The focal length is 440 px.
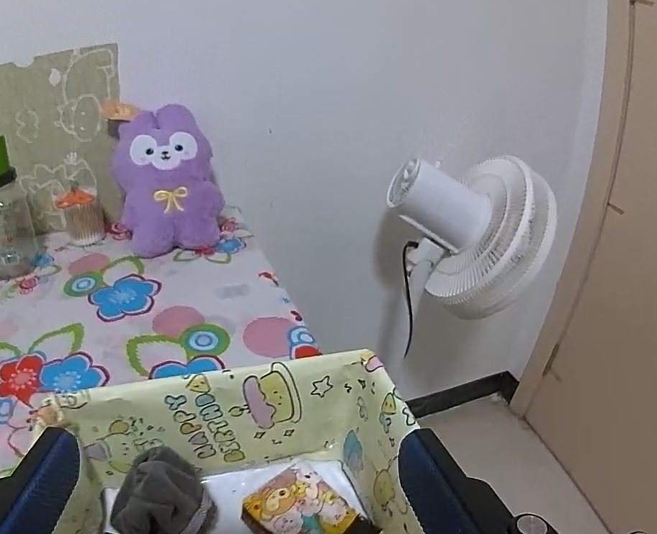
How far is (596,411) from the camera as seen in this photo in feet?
3.298

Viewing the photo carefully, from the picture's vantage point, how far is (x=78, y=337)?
387 millimetres

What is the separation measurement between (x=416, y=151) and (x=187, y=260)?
490mm

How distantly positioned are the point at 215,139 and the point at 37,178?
0.931 feet

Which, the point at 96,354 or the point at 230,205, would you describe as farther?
the point at 230,205

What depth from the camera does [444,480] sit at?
8.8 centimetres

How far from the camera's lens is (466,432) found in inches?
49.39

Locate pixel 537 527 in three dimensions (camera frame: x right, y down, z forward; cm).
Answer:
(4.5, 4.9, 7.0)

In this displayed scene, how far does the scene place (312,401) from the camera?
255mm

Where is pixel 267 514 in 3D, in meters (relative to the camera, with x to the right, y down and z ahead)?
(-0.030, 0.138, 0.220)

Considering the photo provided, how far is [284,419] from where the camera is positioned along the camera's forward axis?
0.253 m

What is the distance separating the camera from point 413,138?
79.7 centimetres

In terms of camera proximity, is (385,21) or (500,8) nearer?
(385,21)

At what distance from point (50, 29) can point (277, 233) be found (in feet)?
1.664

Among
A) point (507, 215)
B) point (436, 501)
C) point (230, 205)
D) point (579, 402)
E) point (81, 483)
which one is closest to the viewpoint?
point (436, 501)

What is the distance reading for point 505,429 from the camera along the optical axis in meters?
1.272

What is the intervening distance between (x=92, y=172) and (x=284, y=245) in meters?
0.355

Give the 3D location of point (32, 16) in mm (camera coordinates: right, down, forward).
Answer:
(-386, -373, 448)

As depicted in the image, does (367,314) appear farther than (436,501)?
Yes

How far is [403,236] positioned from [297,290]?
0.793ft

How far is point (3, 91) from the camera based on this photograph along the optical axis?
47.8 centimetres

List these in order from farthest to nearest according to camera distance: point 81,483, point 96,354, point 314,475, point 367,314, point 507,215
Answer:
1. point 367,314
2. point 507,215
3. point 96,354
4. point 314,475
5. point 81,483

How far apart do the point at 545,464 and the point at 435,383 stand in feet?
1.517
